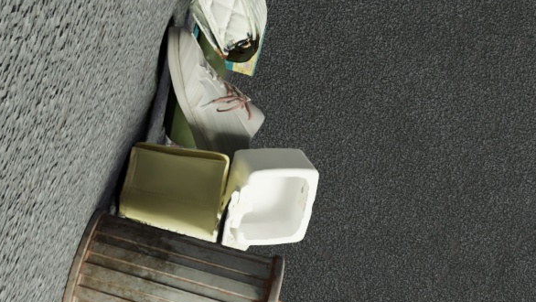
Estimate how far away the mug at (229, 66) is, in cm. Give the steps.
Edge pixels: (192, 33), (258, 58)
Actual span ≈ 11.0 cm
Span in the image = √((258 - 192)² + (58 - 33)²) = 71 px
Focal length ≈ 840 px
Distance from the camera = focal length × actual span / span in the image = 840 × 11.0 / 71 = 130.1 cm
